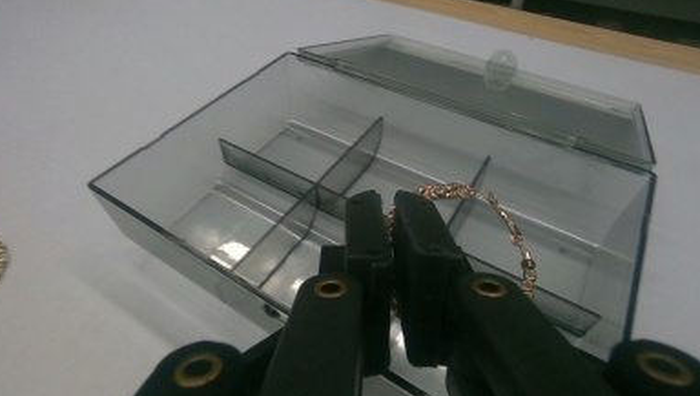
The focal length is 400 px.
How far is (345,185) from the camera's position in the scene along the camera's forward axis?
205 mm

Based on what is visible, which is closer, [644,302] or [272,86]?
[644,302]

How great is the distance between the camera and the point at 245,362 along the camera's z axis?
56 mm

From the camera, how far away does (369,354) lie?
0.240 feet

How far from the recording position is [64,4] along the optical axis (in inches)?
14.94

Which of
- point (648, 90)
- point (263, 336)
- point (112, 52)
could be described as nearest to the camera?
point (263, 336)

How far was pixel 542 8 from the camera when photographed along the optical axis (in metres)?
1.773

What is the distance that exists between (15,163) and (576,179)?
294 mm

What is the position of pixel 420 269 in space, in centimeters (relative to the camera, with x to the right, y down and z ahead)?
(1.3, 1.3, 7.2)

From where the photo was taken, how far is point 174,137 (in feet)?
0.567

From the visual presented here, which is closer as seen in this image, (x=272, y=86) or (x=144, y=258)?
(x=144, y=258)

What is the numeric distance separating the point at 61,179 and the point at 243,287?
0.160 meters

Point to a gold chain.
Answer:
(513, 229)

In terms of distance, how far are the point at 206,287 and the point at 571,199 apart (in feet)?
0.532

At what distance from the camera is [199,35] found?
33.3cm

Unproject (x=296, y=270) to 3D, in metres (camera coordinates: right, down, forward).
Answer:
(-0.024, 0.032, 0.173)

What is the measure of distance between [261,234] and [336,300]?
0.425 ft

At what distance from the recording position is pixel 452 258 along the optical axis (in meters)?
0.071
